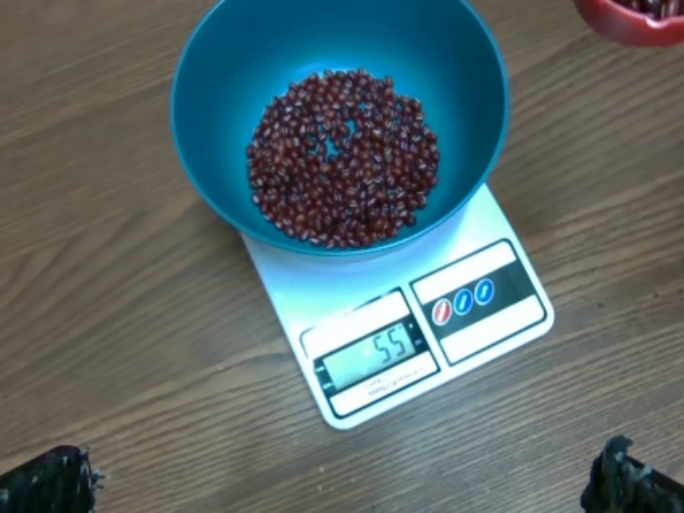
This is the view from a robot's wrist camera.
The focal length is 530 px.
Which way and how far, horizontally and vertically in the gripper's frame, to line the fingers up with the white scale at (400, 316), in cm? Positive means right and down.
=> (3.2, 8.0)
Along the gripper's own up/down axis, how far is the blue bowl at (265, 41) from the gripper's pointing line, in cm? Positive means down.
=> -6.9
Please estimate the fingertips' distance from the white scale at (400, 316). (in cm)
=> 22.2
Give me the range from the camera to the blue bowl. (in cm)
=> 30.5
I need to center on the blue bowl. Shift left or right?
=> left
